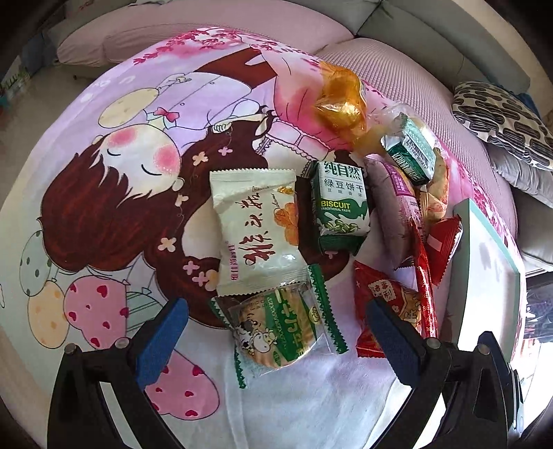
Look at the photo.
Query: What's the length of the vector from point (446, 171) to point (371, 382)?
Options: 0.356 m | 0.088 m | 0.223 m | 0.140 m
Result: 0.223 m
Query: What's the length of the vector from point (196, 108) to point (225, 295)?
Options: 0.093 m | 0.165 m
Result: 0.165 m
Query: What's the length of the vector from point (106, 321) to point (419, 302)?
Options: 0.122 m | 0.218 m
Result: 0.218 m
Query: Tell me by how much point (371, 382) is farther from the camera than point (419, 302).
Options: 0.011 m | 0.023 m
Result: 0.023 m
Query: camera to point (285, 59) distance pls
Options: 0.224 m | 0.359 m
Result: 0.224 m
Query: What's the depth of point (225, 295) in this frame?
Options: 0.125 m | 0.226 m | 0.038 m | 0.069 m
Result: 0.125 m
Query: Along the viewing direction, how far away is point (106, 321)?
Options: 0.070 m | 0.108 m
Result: 0.108 m
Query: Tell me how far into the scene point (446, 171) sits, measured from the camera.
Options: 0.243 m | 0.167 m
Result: 0.167 m
